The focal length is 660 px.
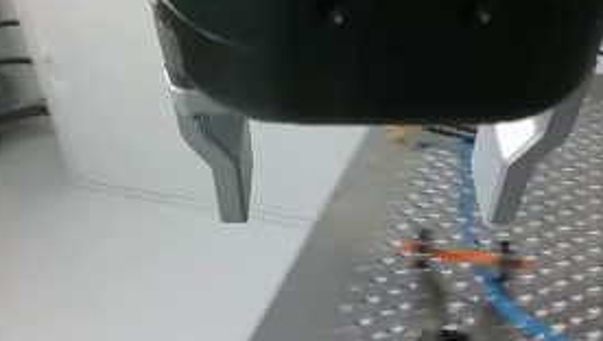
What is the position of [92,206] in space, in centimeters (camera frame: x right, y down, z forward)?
(-53.0, 9.2, 170.2)

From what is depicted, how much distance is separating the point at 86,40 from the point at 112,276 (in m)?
0.53

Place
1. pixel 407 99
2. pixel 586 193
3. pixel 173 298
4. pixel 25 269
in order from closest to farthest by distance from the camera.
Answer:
pixel 407 99, pixel 586 193, pixel 173 298, pixel 25 269

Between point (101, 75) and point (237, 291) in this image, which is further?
point (101, 75)

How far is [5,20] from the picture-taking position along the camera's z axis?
70.83 inches

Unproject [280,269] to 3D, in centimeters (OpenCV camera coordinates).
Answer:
(-4.5, 21.8, 145.2)

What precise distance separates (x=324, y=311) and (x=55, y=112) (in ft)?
4.62

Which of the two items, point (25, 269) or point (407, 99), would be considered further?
point (25, 269)

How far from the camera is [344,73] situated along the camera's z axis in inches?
3.30

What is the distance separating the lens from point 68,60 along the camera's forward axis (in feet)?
5.10

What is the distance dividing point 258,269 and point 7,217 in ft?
2.27

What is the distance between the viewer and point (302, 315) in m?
0.42

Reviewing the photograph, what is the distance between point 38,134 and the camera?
201.9 centimetres

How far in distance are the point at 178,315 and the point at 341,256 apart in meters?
0.97

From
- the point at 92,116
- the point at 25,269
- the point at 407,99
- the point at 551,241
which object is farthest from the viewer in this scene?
the point at 92,116

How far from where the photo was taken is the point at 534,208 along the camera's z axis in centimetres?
49.8

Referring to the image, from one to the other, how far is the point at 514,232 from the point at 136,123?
4.089 feet

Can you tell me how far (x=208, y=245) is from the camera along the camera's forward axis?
153.5 centimetres

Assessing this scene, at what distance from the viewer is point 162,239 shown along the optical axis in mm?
1568

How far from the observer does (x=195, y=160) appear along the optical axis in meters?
1.58

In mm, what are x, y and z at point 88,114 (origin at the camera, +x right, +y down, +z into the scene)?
(-517, -135, 1627)

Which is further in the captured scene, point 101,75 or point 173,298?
point 101,75

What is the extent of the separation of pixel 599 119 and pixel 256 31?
0.59 meters
